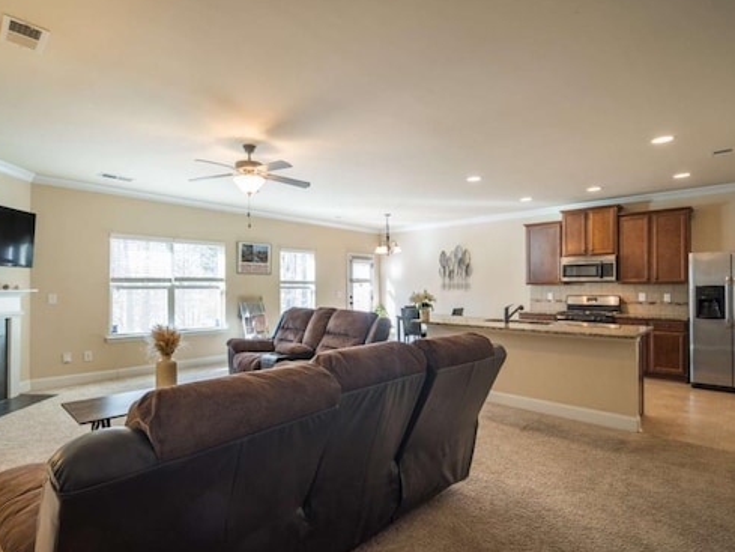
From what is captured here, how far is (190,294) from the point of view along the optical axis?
254 inches

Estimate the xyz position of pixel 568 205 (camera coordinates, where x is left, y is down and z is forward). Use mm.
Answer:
(-3188, -1127, 7042)

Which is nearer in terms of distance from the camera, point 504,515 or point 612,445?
point 504,515

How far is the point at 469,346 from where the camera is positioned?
2.33m

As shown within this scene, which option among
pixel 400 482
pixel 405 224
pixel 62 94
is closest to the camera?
pixel 400 482

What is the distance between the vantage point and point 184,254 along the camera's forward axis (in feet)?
21.0

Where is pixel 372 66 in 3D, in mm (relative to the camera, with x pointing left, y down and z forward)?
(-20, -1249, 2563)

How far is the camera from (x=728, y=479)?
2.98 m

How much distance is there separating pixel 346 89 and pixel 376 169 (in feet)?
6.49

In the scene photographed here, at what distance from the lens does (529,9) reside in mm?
2078

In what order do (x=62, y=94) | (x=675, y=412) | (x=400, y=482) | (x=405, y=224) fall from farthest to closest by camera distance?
(x=405, y=224) > (x=675, y=412) > (x=62, y=94) > (x=400, y=482)

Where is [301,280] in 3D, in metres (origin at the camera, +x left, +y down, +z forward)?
(1.29, 0.09, 8.15)

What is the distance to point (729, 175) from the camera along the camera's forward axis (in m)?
5.30

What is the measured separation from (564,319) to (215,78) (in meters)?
5.97

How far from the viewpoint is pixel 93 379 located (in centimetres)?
536

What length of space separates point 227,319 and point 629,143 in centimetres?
575

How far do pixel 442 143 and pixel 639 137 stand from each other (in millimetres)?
1691

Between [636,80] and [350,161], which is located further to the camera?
[350,161]

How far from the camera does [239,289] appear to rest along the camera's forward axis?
278 inches

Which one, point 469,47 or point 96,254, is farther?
point 96,254

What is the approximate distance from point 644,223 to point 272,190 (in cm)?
524

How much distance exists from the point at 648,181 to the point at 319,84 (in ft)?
15.3

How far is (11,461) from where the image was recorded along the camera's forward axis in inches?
117
